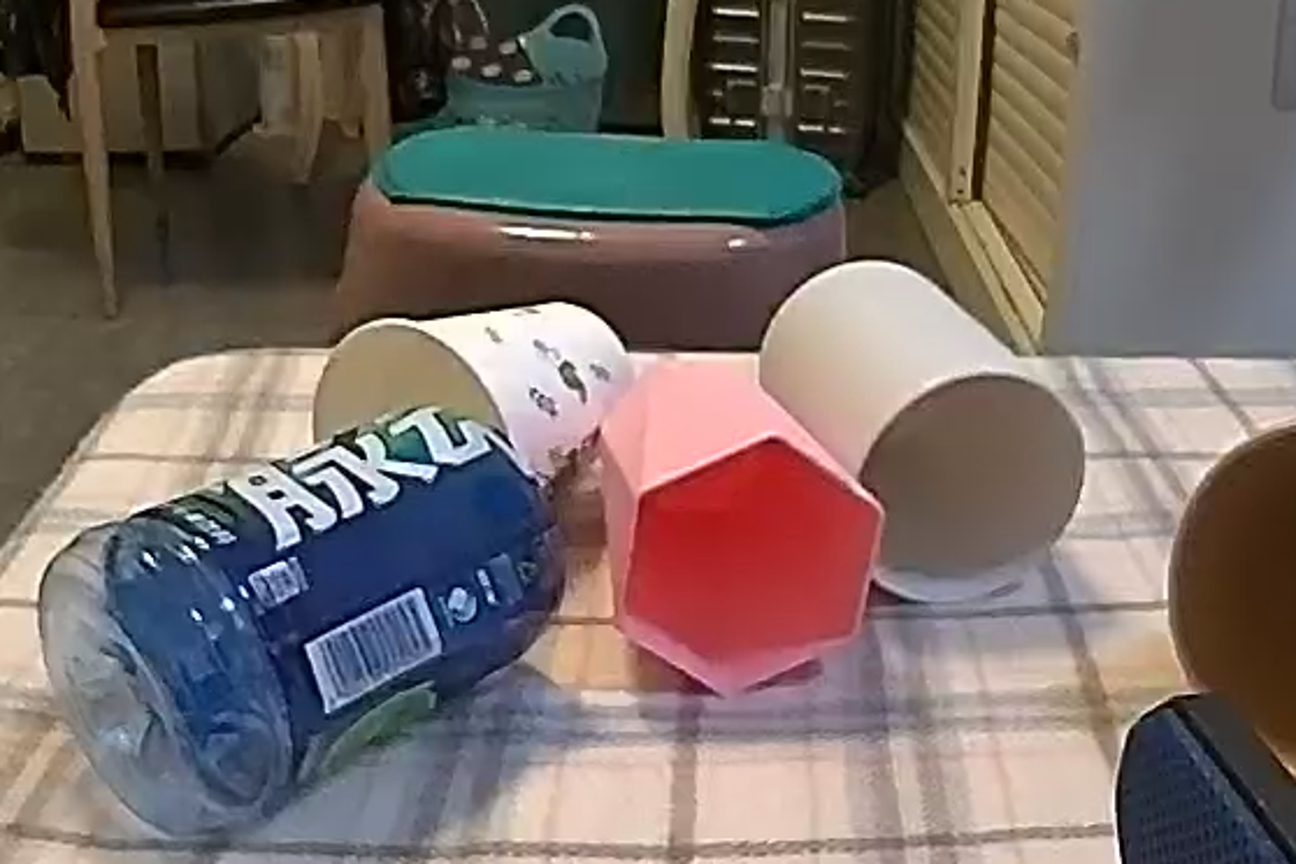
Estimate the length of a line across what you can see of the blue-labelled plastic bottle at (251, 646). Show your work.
Physical size ≈ 12.0 cm
Endpoints: (67, 718), (554, 530)
Size in pixels = √((554 − 67)² + (718 − 530)²) = 522 px
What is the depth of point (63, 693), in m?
0.302
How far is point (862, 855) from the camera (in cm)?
28.6
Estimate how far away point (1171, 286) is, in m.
1.327
